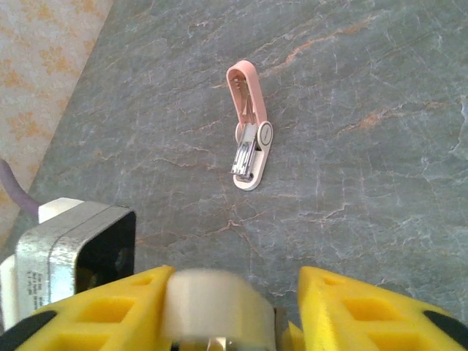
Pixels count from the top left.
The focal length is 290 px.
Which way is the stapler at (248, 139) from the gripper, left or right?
right
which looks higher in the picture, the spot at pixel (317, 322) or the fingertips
the fingertips
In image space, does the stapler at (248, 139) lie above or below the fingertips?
above
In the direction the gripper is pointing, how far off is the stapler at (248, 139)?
18.6 centimeters
